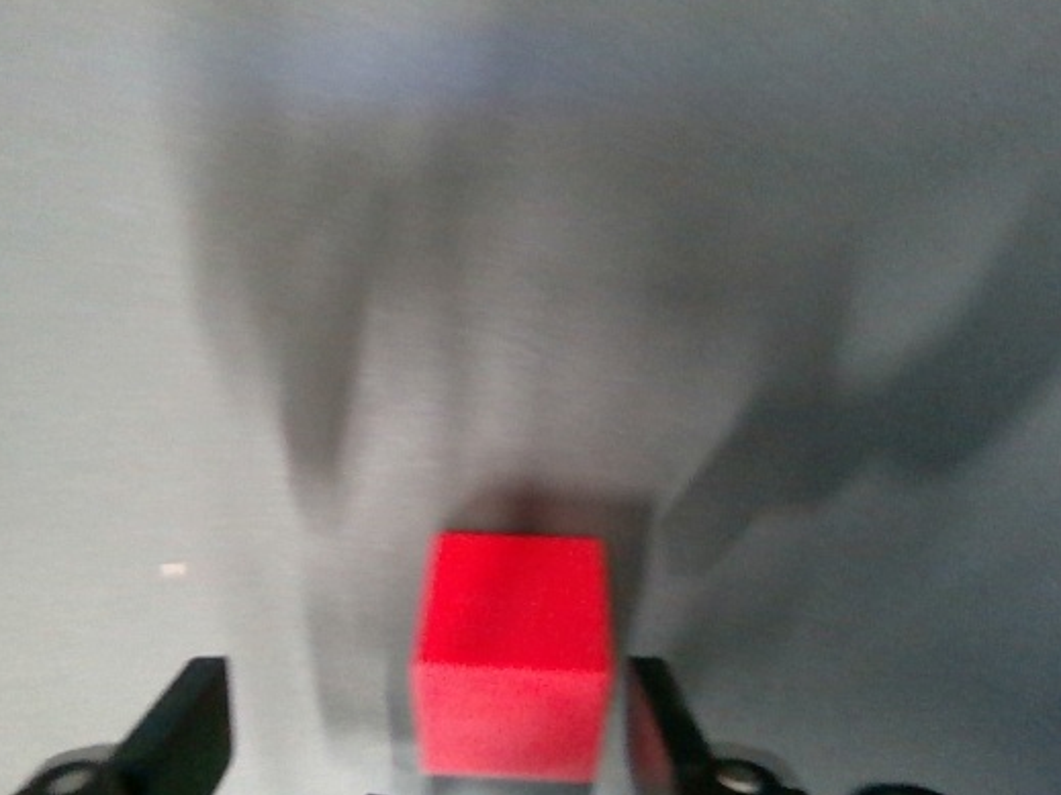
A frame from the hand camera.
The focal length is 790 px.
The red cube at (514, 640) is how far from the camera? 140 millimeters
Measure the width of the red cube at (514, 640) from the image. 34 millimeters
